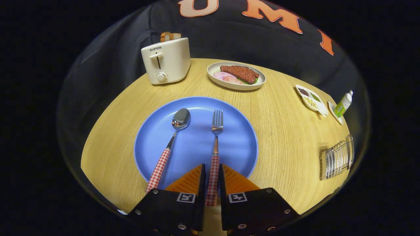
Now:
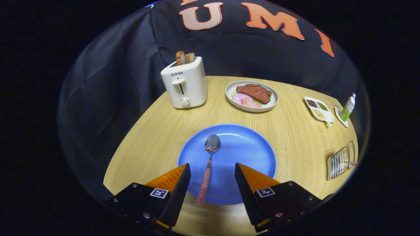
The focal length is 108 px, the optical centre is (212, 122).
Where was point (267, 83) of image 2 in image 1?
[256, 67]
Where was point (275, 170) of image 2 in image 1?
[256, 159]
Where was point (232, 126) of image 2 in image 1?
[206, 100]
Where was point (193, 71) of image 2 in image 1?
[172, 46]
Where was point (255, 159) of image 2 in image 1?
[232, 142]
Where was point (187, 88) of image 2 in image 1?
[164, 62]
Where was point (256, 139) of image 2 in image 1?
[235, 117]
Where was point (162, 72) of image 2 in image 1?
[142, 49]
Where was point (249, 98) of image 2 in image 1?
[233, 76]
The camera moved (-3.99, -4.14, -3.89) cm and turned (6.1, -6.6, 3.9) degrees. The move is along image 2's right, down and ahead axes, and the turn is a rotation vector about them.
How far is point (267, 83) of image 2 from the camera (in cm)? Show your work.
Match in image 1: (256, 67)
Lens distortion: too large to triangulate
Depth ≈ 49.3 cm
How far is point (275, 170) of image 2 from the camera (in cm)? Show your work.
Match in image 1: (256, 159)
Lens distortion: too large to triangulate
Depth ≈ 16.6 cm
